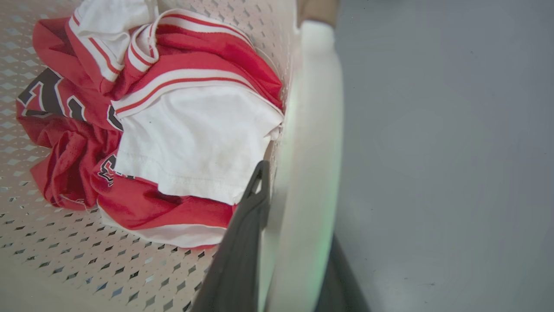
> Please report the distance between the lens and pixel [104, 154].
23.2 cm.
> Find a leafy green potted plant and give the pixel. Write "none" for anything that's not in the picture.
none
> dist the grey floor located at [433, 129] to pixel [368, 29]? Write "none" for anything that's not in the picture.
12.1 cm.
